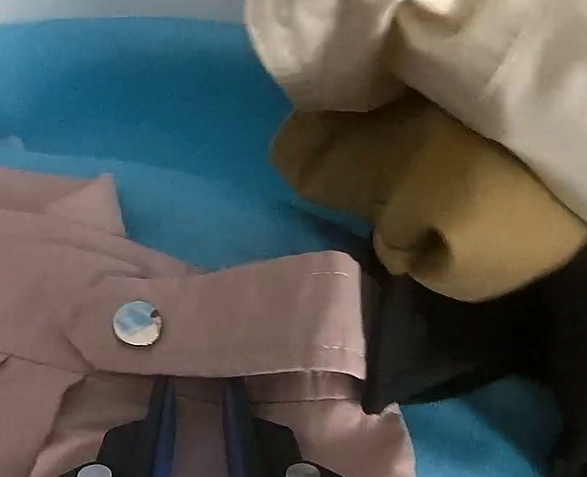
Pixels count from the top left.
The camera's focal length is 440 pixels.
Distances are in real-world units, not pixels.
Going straight from pixel <229, 31> to pixel <52, 87> covers 13 centimetres.
Measured from the camera, the farther of pixel <52, 87> and pixel <566, 363> is pixel <52, 87>.
The camera sees pixel <193, 105> at a depth of 24 centimetres.
Out of pixel <261, 432> and pixel <68, 46>, closest to the camera is pixel <261, 432>.
The real-world distance between pixel <566, 363> and pixel <261, 432> is approximately 10 centimetres.
The estimated depth of pixel <93, 79> from the camera is 25 centimetres.
